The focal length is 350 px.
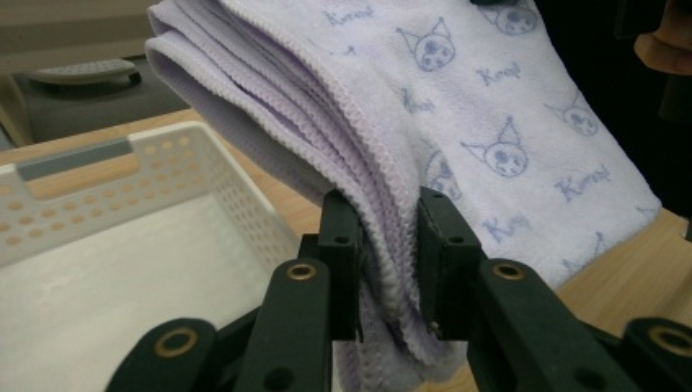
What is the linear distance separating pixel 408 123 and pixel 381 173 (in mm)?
32

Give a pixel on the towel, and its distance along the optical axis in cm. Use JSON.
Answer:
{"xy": [457, 106], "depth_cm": 15.1}

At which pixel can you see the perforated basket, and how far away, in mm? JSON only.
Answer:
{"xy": [123, 221], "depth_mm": 337}

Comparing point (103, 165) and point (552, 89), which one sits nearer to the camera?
point (552, 89)

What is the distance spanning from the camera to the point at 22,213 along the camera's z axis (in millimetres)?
284

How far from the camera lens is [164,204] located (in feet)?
1.159

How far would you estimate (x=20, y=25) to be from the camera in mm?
1023

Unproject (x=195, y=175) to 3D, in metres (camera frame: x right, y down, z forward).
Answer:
(-0.151, -0.020, 0.357)

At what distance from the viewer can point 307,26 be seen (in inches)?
5.17

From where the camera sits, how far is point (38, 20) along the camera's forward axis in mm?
1040

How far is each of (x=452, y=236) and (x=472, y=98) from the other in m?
0.099

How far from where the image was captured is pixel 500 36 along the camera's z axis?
0.176m

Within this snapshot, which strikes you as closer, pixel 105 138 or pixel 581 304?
pixel 581 304

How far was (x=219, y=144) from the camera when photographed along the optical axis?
1.019 feet

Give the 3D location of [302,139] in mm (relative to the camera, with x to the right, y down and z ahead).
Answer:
(-12, -16, 100)

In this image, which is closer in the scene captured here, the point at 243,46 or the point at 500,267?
the point at 500,267

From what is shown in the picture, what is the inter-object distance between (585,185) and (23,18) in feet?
4.717

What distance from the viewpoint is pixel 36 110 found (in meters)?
1.464

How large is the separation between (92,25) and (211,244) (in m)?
1.198
